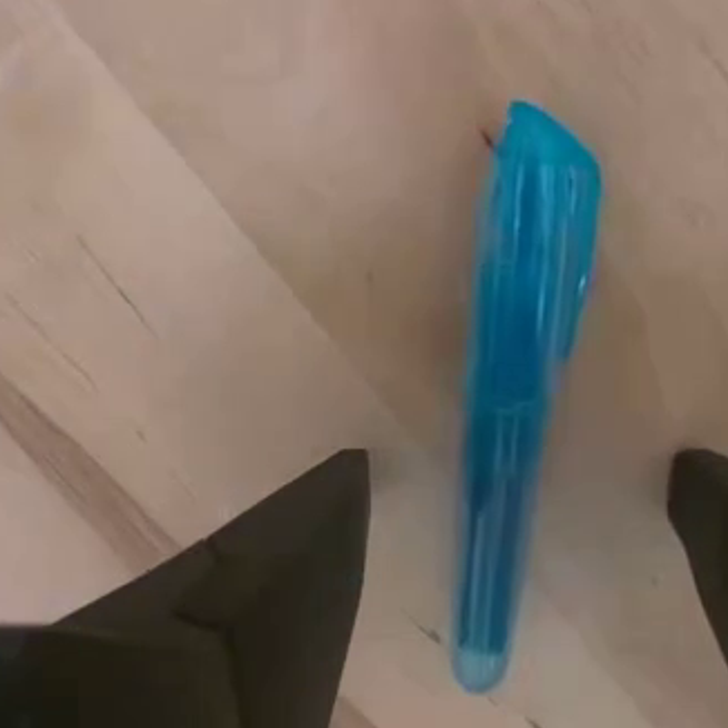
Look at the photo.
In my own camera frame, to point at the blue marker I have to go up.
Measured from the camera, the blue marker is 3.7 inches away.
